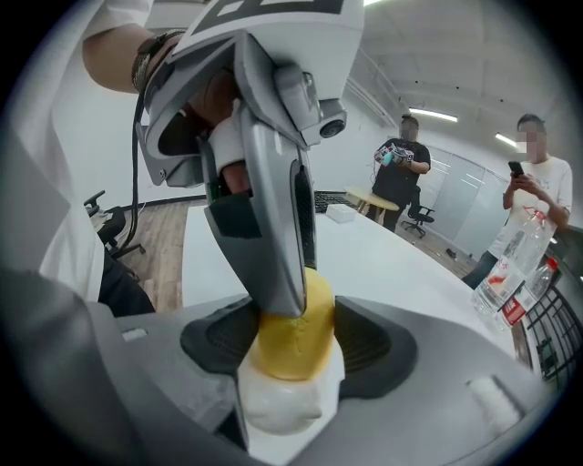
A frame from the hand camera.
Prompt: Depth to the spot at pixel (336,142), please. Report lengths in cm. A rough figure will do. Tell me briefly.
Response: It's 302 centimeters away.

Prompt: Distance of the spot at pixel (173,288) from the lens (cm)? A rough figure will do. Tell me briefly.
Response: Maybe 74 centimeters.

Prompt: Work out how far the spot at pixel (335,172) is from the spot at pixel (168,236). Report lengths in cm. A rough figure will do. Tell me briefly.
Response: Around 384 centimeters.

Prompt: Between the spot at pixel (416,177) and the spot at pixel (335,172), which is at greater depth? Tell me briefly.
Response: I think the spot at pixel (335,172).

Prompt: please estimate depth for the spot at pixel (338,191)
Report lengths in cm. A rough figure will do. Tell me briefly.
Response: The camera is 404 centimeters from the spot at pixel (338,191).

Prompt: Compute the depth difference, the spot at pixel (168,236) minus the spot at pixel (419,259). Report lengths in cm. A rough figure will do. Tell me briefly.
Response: I'd say 84 centimeters.

